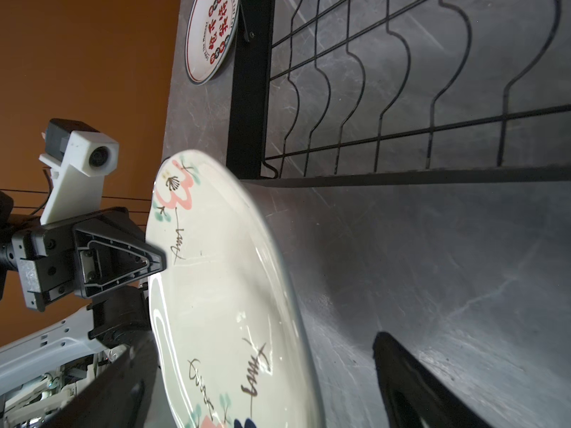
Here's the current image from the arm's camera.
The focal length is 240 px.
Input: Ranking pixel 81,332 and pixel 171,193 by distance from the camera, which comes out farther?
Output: pixel 81,332
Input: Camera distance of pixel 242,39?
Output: approx. 25.7 cm
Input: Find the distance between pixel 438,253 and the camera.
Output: approx. 18.9 cm
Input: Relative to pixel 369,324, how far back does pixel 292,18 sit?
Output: approx. 6.9 cm
